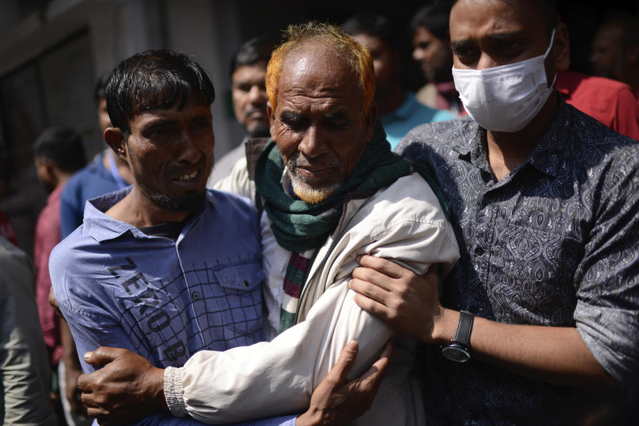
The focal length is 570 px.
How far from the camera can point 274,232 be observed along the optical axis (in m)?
2.37

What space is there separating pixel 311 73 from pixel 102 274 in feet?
3.65

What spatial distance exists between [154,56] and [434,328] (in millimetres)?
1562

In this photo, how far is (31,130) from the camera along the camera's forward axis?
9.82 metres

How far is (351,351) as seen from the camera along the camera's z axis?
2.01 m

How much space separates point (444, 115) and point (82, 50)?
5.79 meters

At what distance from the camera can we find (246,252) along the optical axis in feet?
8.16

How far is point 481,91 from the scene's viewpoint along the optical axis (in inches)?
84.8

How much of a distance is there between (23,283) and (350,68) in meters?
1.93

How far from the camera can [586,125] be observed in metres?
2.15

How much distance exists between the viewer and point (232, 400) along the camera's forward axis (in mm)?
1986

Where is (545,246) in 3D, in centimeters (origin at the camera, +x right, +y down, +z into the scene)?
(81, 12, 203)

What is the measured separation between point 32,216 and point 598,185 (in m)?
7.83

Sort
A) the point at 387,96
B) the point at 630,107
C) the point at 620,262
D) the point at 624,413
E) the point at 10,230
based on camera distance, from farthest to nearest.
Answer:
the point at 387,96
the point at 10,230
the point at 630,107
the point at 620,262
the point at 624,413

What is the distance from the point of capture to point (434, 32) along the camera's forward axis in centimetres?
526

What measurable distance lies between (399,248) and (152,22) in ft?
18.1

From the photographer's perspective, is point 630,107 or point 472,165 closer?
point 472,165

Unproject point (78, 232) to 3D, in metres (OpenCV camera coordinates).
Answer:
(-0.97, 0.08, 2.28)

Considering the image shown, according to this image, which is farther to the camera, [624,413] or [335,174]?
[335,174]

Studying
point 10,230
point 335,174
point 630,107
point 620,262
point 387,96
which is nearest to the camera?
point 620,262

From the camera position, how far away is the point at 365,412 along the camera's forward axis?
7.17ft

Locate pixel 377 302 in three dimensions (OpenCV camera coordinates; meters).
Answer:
(0.21, 0.33, 2.06)

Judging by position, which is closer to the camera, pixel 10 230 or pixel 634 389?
pixel 634 389
